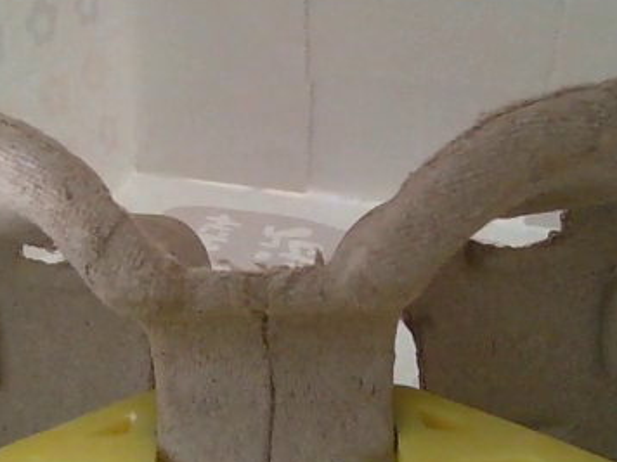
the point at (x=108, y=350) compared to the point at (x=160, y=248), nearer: point at (x=160, y=248)
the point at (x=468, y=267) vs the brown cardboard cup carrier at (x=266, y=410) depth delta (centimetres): 2.9
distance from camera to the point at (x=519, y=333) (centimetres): 10.8
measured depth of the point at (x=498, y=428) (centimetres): 7.9
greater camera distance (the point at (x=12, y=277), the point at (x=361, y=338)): point at (x=12, y=277)
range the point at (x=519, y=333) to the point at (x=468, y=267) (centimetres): 1.4
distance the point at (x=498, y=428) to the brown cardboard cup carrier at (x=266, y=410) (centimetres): 2.6
